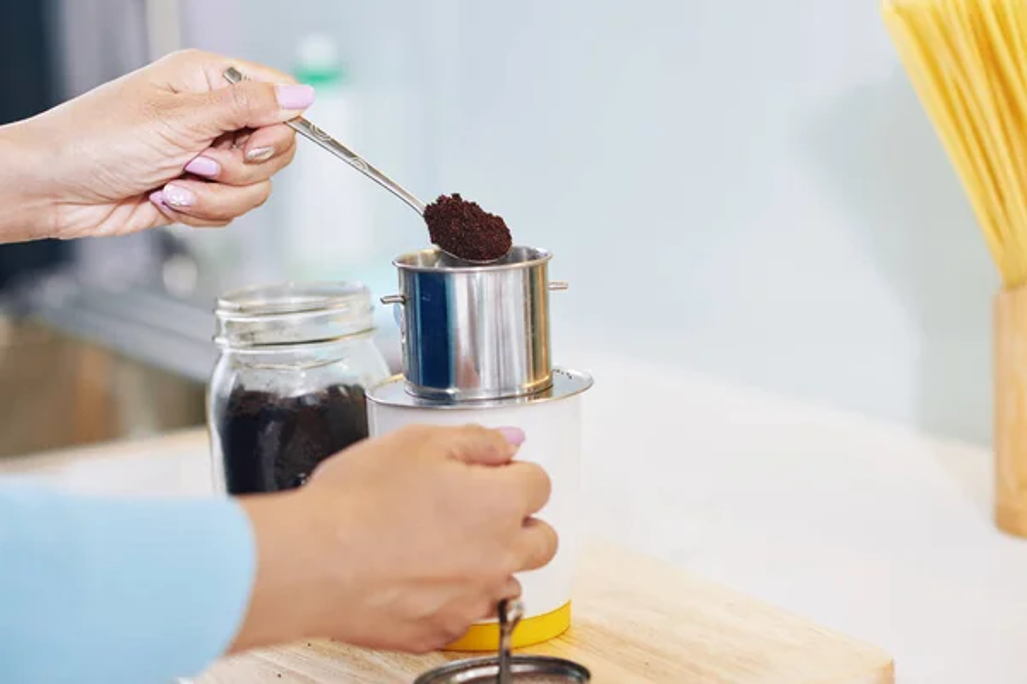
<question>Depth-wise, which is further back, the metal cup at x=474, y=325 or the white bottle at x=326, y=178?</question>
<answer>white bottle</answer>
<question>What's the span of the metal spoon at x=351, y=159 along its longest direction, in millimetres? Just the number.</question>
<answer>148</answer>
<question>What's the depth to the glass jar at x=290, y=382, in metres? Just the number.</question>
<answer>0.990</answer>
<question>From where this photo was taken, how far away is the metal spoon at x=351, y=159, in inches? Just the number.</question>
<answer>37.7</answer>
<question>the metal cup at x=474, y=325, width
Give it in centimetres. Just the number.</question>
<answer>6.8</answer>
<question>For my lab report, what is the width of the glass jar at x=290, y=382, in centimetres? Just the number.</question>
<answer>7.6</answer>
